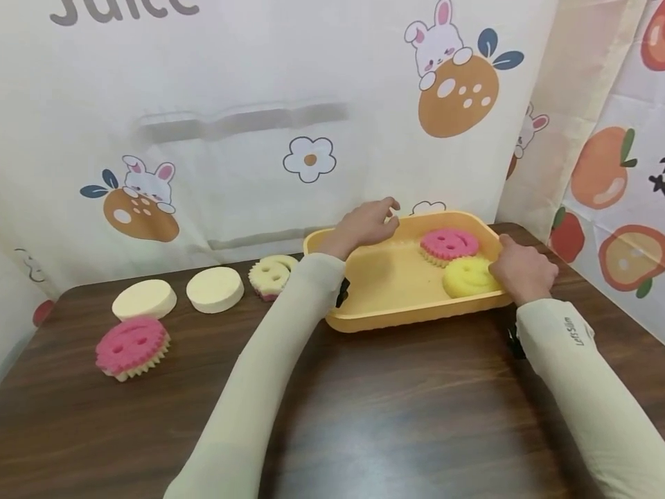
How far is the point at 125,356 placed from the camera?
18.59 inches

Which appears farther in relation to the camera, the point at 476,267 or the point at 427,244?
the point at 427,244

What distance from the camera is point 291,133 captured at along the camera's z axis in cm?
48.7

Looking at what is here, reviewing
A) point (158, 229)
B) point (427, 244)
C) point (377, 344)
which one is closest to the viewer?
point (377, 344)

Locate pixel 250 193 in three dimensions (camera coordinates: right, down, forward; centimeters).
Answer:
(-14.3, -10.7, 55.5)

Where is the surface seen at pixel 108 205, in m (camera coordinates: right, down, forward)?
(-0.395, -0.085, 0.549)

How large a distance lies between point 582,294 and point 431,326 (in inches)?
10.85

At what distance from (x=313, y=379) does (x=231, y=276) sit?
26.0 centimetres

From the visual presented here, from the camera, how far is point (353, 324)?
49.9 cm

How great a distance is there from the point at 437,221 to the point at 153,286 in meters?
0.57

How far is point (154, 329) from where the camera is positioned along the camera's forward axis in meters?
0.51

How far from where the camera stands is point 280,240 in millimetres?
655

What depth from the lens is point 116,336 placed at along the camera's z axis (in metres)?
0.50

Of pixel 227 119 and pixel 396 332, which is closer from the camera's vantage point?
pixel 227 119

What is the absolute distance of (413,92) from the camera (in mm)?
499

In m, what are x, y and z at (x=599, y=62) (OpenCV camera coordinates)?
(0.383, -0.298, 0.480)

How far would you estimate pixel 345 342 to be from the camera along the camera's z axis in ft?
1.71

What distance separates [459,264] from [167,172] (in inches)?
20.43

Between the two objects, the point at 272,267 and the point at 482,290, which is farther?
the point at 272,267

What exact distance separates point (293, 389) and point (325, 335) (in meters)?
0.11

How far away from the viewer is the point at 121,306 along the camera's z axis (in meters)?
0.56

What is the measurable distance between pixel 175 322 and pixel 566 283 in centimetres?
70.1

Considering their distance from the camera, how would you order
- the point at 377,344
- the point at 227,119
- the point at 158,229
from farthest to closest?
the point at 158,229 → the point at 377,344 → the point at 227,119
